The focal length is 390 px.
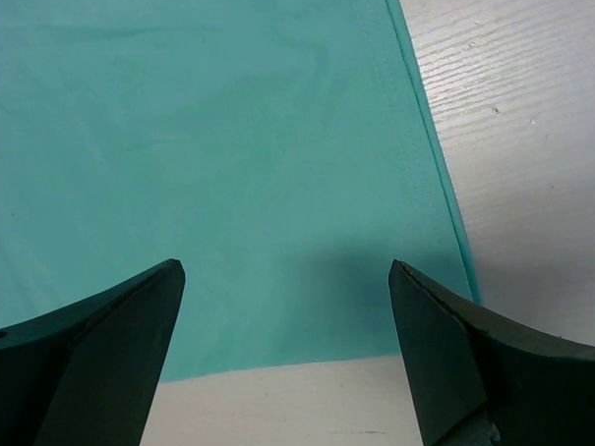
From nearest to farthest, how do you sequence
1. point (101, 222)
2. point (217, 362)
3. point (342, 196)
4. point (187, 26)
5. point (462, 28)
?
point (462, 28), point (342, 196), point (187, 26), point (217, 362), point (101, 222)

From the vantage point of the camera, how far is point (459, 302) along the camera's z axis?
0.101 meters

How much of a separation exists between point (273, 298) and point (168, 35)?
0.182 m

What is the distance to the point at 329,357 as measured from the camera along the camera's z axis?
0.785 feet

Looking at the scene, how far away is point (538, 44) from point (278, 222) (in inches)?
6.21

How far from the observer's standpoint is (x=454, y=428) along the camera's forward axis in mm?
88

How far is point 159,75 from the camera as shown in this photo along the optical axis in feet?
0.842

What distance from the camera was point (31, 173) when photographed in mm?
333

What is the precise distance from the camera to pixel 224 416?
0.287m

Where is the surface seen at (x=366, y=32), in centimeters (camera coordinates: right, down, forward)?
(3.5, -9.7, 19.7)

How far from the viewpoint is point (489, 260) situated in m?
0.191

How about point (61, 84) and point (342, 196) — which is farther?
point (61, 84)

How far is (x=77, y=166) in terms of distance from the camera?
1.006 ft

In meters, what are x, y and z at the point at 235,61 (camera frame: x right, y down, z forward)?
(-0.037, -0.097, 0.231)

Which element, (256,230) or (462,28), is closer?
(462,28)

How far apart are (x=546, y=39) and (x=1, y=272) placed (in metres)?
0.475

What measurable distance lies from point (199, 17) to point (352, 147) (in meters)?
0.127

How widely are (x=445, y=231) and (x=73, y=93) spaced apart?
0.934 ft

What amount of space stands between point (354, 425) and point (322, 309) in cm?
7.8

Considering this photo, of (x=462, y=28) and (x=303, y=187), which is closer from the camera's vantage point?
(x=462, y=28)

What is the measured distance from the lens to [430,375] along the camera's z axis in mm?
105

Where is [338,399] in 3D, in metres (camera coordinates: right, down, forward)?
(0.026, 0.112, 0.242)

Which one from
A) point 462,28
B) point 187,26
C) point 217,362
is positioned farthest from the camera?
point 217,362
